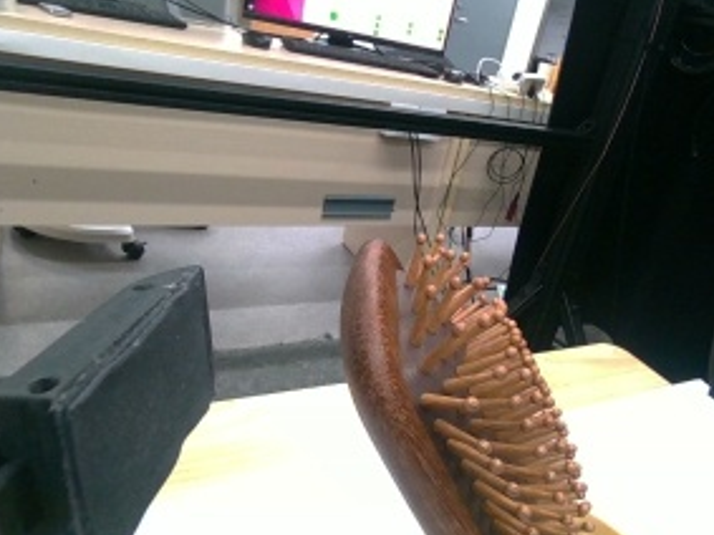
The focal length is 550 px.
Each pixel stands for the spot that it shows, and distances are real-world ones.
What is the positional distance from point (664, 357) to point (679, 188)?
1.457 ft

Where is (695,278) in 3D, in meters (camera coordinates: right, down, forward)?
(0.839, 0.029, 1.290)

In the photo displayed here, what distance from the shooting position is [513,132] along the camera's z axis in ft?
3.93

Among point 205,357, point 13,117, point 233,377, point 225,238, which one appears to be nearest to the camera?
point 205,357

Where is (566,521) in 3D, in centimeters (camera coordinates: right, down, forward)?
(5.2, 6.3, 13.2)

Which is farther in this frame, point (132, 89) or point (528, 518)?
point (132, 89)

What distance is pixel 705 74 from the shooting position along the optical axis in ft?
3.90

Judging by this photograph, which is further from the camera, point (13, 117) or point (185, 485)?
point (13, 117)

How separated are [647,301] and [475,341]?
150.4 cm

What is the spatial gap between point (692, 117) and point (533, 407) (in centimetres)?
140.2

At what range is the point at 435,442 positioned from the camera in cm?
11.4

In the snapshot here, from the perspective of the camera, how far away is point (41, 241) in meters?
1.83

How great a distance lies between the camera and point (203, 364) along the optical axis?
0.09m

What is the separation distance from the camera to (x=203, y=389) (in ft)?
0.30

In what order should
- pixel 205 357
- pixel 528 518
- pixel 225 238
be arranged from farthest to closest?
pixel 225 238
pixel 528 518
pixel 205 357

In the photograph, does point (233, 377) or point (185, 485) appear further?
point (233, 377)

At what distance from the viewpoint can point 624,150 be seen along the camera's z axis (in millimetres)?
1256

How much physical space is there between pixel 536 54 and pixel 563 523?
5.08 meters

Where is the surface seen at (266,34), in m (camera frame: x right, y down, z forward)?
(-0.229, -0.595, 1.403)

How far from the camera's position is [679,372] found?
134.6 centimetres

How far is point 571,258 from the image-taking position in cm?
137.1

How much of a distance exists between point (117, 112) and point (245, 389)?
68.6 cm

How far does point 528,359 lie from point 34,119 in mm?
1241
